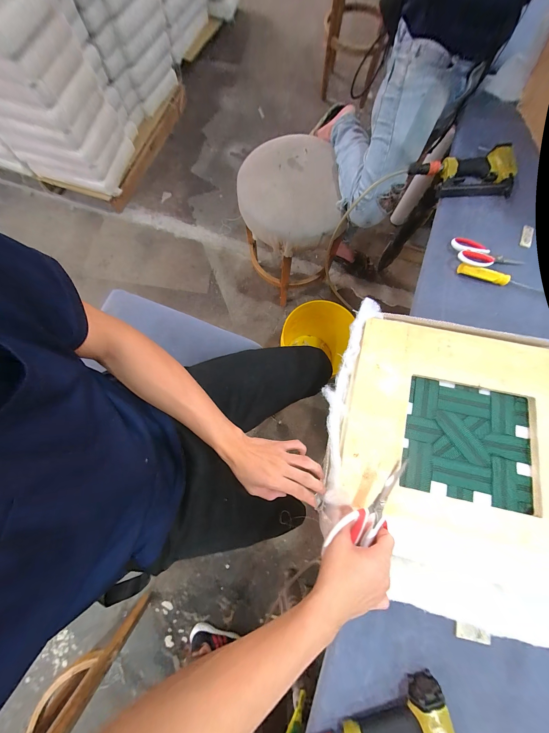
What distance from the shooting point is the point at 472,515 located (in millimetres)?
411

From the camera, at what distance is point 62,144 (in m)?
1.186

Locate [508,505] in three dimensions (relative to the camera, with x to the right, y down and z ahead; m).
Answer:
(0.411, 0.243, 0.417)

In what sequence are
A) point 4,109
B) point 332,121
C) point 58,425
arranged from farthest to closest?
1. point 4,109
2. point 332,121
3. point 58,425

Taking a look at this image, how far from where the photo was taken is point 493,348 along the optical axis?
473 millimetres

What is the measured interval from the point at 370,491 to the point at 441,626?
0.958 feet

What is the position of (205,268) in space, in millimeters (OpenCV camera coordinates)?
(-432, -612, 1485)

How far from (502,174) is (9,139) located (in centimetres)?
216.6

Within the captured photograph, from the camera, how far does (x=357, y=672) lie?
1.365 ft

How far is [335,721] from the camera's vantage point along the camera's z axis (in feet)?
1.325

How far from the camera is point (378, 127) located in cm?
71.7

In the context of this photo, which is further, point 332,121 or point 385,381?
point 332,121

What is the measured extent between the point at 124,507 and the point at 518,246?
102.6cm

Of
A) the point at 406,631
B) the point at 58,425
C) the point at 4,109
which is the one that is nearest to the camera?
the point at 58,425

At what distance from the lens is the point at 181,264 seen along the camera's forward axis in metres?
1.498

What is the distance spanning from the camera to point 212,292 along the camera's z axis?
1.457 meters

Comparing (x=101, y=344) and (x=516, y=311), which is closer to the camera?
(x=101, y=344)

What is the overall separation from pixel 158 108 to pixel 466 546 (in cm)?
273.7

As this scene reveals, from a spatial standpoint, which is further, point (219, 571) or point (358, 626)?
point (219, 571)

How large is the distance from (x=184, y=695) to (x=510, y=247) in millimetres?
1046

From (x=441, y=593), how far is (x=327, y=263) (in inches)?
51.70

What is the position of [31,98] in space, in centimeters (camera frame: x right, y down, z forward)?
(-104.4, -114.6, 102.1)

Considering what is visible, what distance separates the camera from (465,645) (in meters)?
0.429
